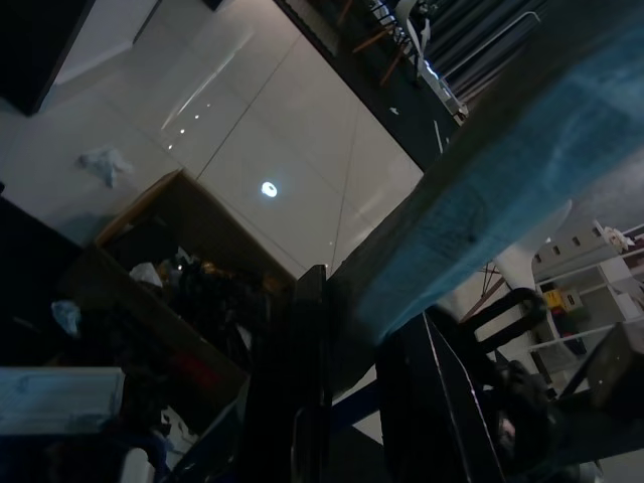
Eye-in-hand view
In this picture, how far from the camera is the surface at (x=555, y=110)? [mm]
Approximately 70 mm
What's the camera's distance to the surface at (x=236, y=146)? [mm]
Approximately 1218 mm
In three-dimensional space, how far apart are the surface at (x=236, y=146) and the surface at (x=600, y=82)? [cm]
Approximately 121.9 cm
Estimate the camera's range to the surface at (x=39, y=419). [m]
Approximately 0.544 m
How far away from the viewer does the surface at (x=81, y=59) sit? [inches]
Approximately 32.5 in
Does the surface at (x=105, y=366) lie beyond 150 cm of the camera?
No
